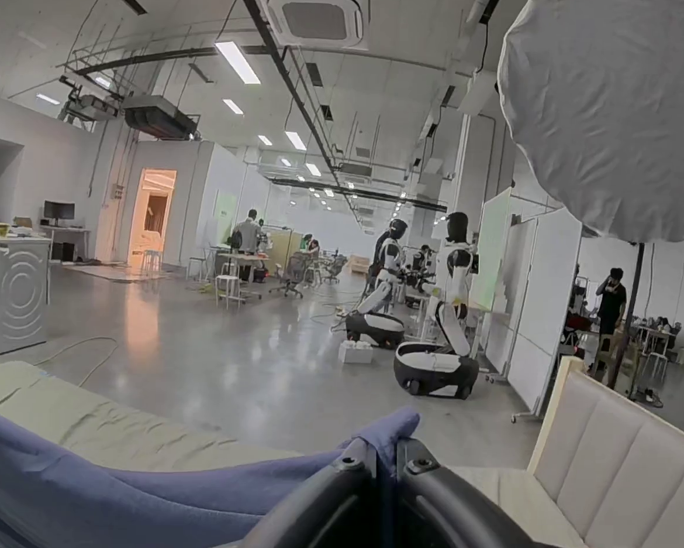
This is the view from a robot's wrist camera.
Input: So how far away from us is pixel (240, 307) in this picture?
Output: 198.2 in.
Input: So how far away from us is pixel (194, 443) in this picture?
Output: 31.6 in.
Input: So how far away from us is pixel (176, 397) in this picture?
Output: 79.1 in.
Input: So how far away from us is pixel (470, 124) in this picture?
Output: 215.6 in.
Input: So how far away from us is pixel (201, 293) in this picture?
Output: 220.3 in.
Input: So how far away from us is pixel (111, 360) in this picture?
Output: 90.0 in.
